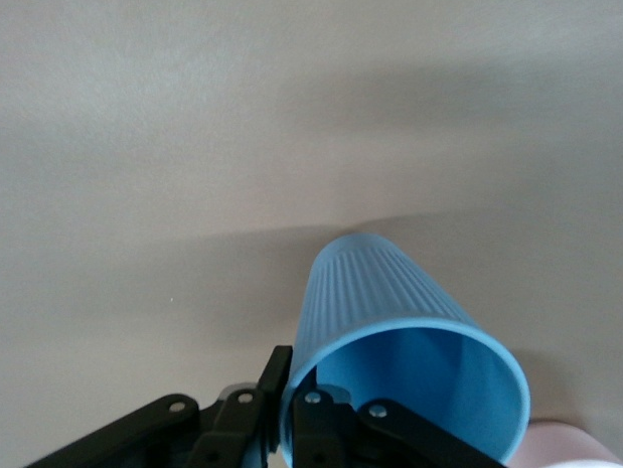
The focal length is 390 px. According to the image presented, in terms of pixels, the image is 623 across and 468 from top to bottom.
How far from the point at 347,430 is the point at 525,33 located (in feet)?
0.707

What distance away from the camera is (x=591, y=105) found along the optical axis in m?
0.217

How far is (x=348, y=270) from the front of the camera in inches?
6.73

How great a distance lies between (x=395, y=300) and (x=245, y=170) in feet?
0.448

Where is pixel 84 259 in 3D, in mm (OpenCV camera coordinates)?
(-147, 16, 251)

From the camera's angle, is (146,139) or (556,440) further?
(556,440)

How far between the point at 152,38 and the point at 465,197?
0.651 feet

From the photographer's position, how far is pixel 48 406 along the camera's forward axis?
0.292 metres

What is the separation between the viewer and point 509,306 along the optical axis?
260mm

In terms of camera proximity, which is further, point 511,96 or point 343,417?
point 511,96

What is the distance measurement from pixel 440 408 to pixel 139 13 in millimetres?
240

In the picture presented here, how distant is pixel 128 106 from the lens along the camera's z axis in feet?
0.721

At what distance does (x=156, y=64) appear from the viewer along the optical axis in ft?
0.696

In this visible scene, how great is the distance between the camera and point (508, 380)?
0.423ft

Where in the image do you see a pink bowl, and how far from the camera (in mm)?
(580, 452), 258 mm

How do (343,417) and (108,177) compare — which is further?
(108,177)

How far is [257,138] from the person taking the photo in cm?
22.5

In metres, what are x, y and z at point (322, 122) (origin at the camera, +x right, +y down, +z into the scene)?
(0.006, -0.063, 0.222)
